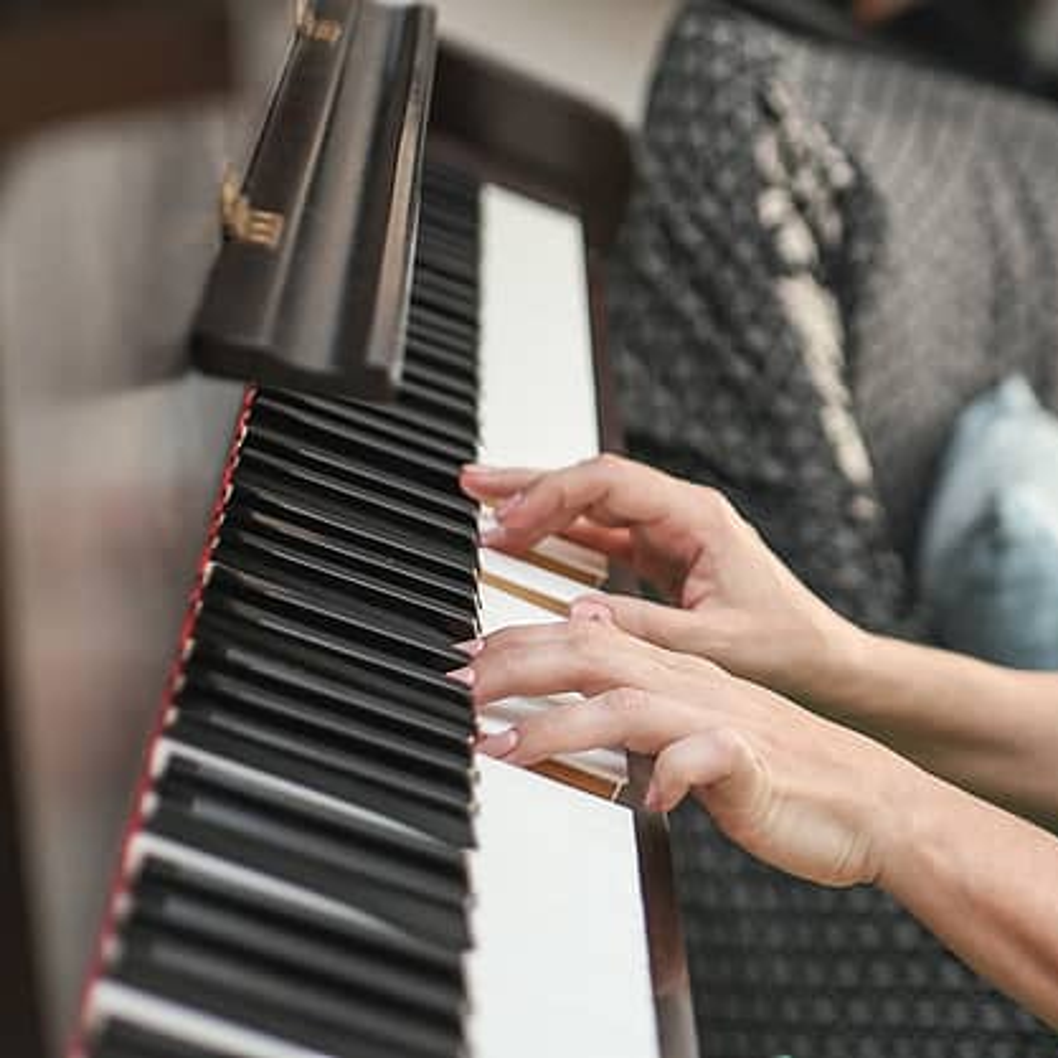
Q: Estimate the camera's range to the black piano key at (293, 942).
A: 761 millimetres
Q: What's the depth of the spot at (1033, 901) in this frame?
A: 879 millimetres
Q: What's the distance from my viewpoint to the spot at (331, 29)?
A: 1074 millimetres
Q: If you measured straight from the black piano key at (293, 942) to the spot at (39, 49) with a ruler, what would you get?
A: 227 millimetres
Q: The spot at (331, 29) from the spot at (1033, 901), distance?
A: 405 millimetres
